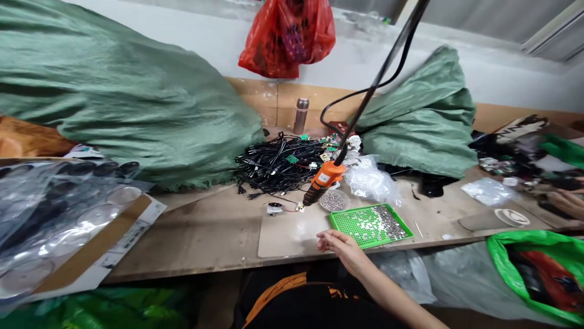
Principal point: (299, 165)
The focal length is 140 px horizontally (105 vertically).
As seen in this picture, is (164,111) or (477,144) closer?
(164,111)

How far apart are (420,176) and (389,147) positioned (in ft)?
0.90

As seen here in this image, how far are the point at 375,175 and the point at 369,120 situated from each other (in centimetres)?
39.8

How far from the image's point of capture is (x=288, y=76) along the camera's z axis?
2.161ft

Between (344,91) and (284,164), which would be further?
(344,91)

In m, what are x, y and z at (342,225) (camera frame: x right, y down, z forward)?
(0.147, 0.274, 0.499)

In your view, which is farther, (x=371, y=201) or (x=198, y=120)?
(x=371, y=201)

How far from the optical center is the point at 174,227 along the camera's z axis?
440 millimetres

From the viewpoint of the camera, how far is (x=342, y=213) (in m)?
0.53

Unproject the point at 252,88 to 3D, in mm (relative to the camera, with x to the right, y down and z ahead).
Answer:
(-252, -532, 753)

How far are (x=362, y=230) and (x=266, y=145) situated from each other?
54.5 cm

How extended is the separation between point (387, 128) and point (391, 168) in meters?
0.27

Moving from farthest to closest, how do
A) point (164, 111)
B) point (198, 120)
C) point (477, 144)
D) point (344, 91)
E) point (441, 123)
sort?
point (477, 144)
point (344, 91)
point (441, 123)
point (198, 120)
point (164, 111)

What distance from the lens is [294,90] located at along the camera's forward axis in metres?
0.76

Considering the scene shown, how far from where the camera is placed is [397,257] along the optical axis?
737mm

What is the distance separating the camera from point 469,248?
1.950ft

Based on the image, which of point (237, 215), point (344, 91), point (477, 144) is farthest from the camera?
point (477, 144)

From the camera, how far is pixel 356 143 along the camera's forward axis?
60.8 centimetres

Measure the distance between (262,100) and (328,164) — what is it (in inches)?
30.98

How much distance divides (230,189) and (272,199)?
0.18 metres

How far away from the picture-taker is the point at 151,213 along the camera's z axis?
0.44m

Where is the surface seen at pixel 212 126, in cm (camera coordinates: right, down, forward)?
(-27.7, -16.1, 45.4)

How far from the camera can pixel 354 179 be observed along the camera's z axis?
0.57m
